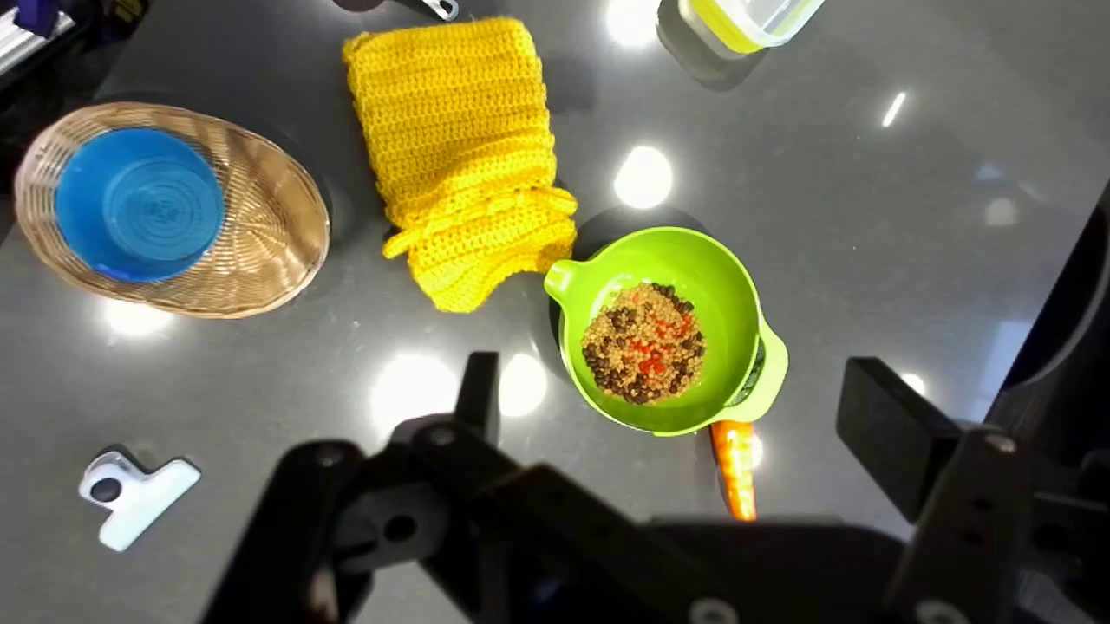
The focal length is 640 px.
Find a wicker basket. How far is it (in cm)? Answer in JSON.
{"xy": [264, 247], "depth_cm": 56.5}
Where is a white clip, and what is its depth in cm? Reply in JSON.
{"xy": [143, 497], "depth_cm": 54.2}
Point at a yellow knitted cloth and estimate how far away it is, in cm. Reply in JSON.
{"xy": [460, 139], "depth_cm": 59.2}
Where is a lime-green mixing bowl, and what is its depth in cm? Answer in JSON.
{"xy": [728, 304], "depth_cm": 63.8}
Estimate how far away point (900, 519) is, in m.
0.771
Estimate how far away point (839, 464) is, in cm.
74.5
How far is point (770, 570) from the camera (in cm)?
8.6
